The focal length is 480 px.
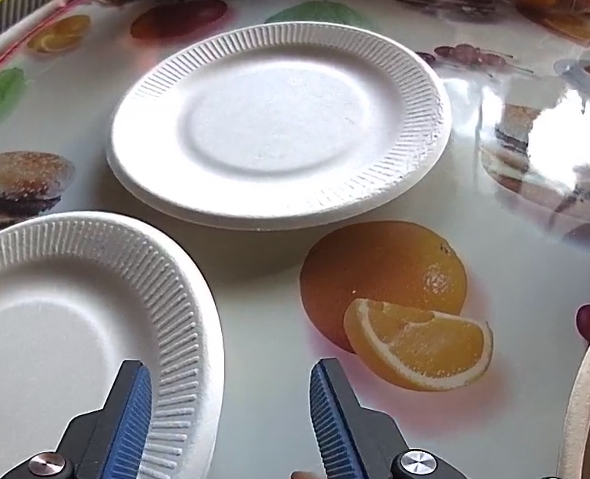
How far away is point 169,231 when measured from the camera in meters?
0.205

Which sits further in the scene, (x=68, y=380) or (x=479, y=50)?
(x=479, y=50)

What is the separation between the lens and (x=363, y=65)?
0.858 ft

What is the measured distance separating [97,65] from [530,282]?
1.046ft

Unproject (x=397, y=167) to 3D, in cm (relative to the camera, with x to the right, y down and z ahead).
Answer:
(4.5, -3.1, 20.0)

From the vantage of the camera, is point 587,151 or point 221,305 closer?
point 221,305

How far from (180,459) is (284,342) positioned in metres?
0.057

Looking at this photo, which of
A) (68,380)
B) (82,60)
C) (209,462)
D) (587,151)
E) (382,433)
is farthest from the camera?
(82,60)

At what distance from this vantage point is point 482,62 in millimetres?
283

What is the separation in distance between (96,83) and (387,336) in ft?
0.856

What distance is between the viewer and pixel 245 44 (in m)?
0.284

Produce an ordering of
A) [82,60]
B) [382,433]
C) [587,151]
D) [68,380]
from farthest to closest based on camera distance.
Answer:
[82,60], [587,151], [68,380], [382,433]

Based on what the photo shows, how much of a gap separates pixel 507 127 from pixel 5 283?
0.872ft

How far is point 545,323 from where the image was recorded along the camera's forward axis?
0.164m

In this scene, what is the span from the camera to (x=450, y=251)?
188 mm

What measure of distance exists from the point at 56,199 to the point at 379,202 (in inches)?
6.42

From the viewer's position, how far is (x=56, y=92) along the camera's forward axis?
301 millimetres

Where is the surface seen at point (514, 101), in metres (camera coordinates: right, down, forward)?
(0.133, -0.081, 0.254)

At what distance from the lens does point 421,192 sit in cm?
21.0

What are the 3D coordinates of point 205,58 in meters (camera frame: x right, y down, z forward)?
(-0.053, -0.113, 0.276)

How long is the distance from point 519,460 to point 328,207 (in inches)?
4.60

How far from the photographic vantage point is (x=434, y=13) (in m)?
0.335

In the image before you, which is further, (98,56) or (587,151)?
(98,56)
